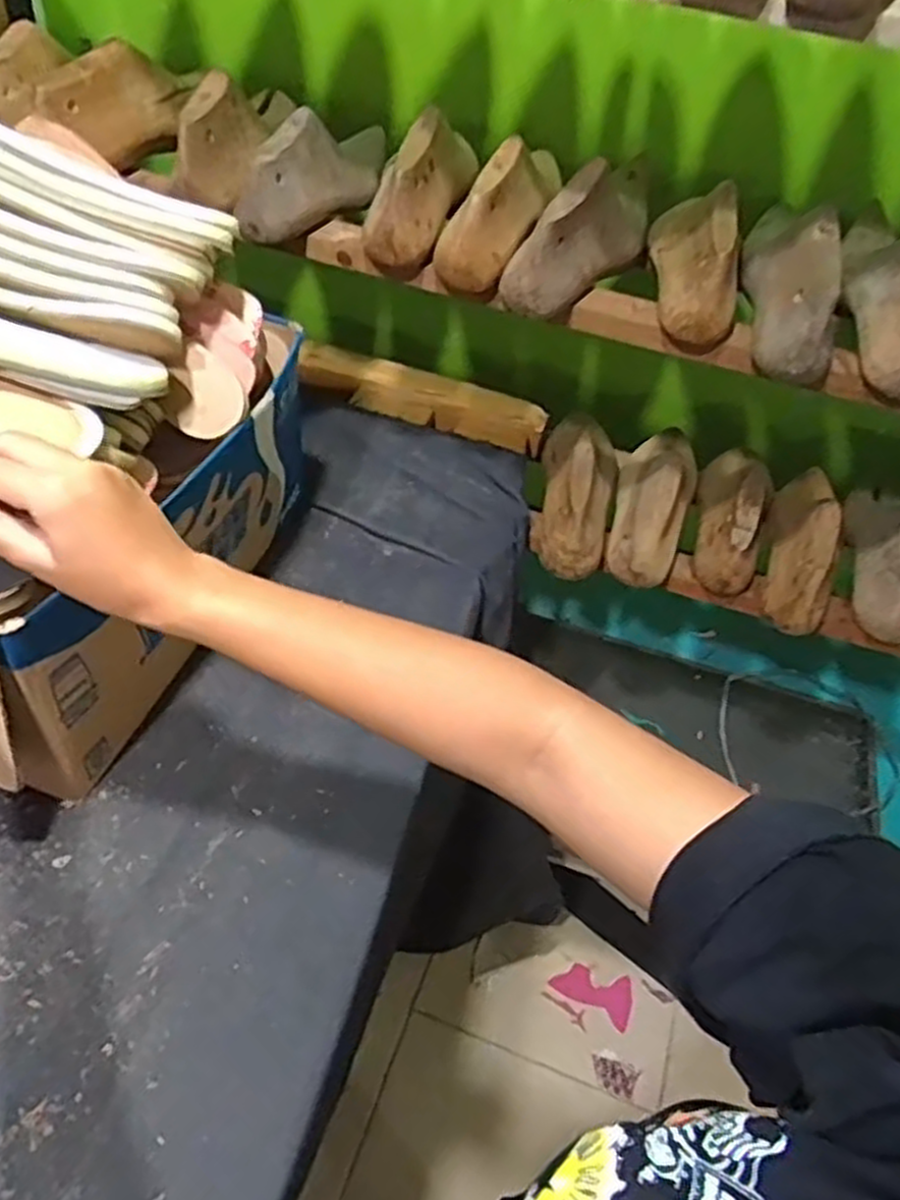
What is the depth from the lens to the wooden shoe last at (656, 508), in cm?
83.2
